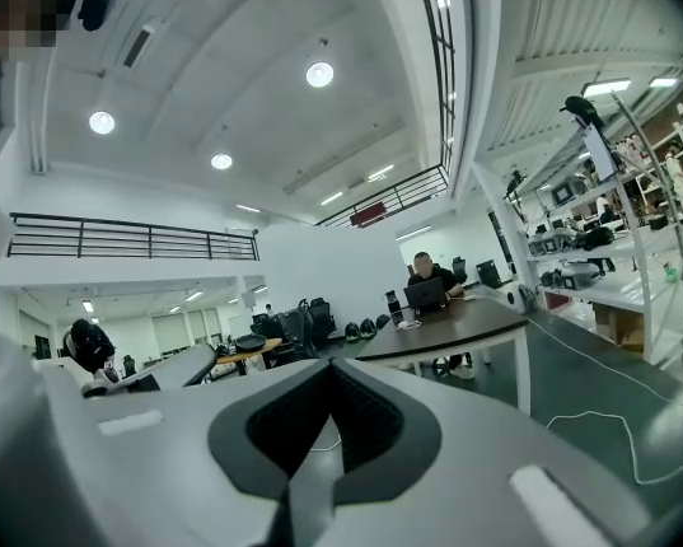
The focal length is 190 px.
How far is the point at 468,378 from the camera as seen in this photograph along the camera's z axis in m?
1.626

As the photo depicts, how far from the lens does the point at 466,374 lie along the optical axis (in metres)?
1.658

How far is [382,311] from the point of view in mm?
3640

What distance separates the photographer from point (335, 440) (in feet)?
4.285

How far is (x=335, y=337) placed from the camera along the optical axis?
3.960m

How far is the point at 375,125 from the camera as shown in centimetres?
413.6
